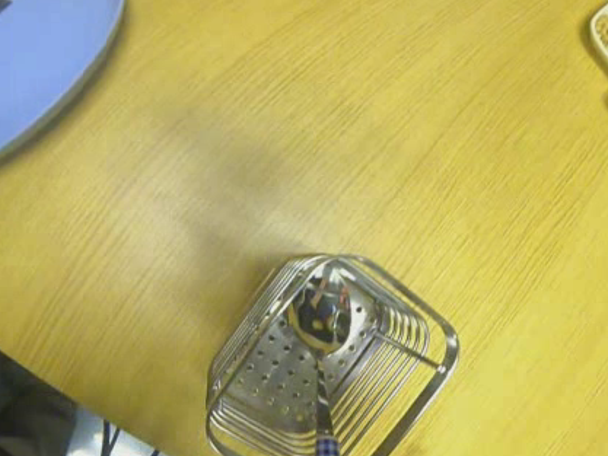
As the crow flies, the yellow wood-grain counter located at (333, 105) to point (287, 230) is 9 cm.
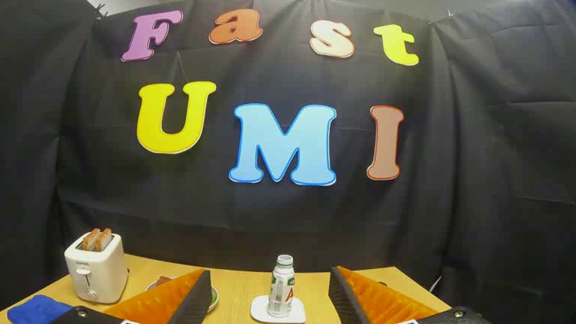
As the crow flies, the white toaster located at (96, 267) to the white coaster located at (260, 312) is 44 cm.
